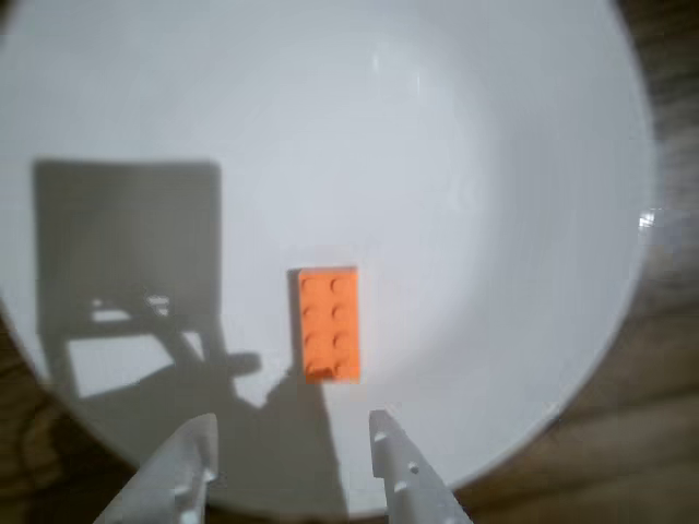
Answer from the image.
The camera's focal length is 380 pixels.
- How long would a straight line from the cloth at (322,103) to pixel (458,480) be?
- I can't spot any cloth.
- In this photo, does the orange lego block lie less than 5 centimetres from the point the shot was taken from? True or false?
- False.
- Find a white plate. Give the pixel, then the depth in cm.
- (460,164), 12 centimetres
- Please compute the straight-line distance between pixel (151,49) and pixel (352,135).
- Roughly 7 centimetres in a straight line.
